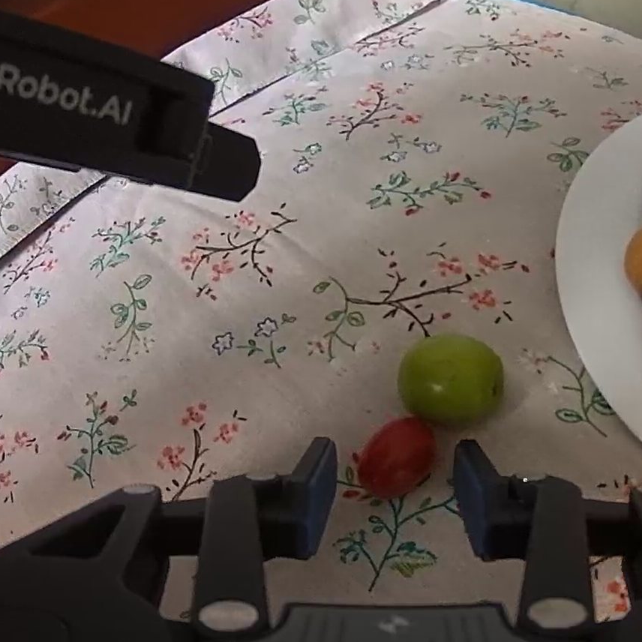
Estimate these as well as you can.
(1) Which of these is closer to the viewer: the green fruit at (451, 377) or the flowered cloth?
Solution: the green fruit
(2) I'd like the distance from the camera to the small red fruit at (398, 456). (Unit: centimetres) Roughly is fine.
Solution: approximately 16 cm
(3) For this image, determine the depth of the white plate. (Unit: centimetres) Roughly is fine.
Solution: approximately 18 cm
(4) Edge to edge, how wide is the green fruit at (451, 377)? (Unit: centimetres) Roughly is fine.
Solution: approximately 3 cm
